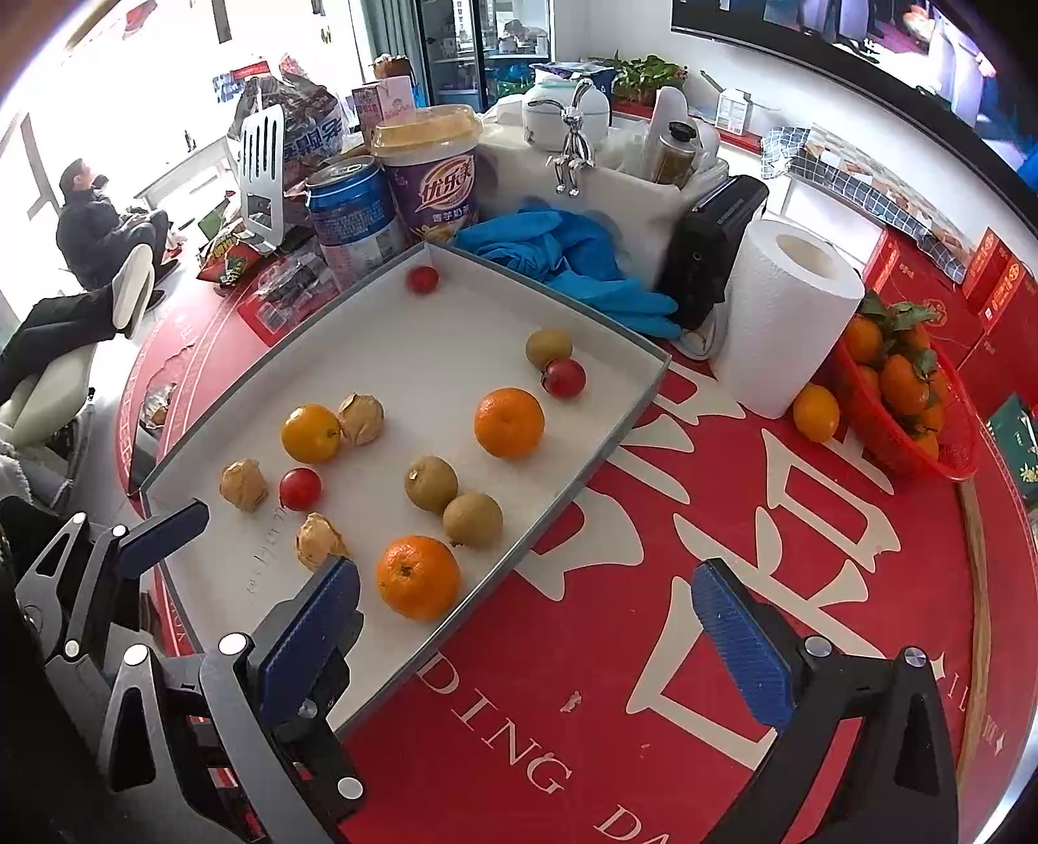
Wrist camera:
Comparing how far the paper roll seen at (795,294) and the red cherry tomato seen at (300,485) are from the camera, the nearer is the paper roll.
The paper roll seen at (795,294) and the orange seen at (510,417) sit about 16 centimeters from each other.
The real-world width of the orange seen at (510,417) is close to 3 centimeters.
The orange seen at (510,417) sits 19 centimeters from the camera.
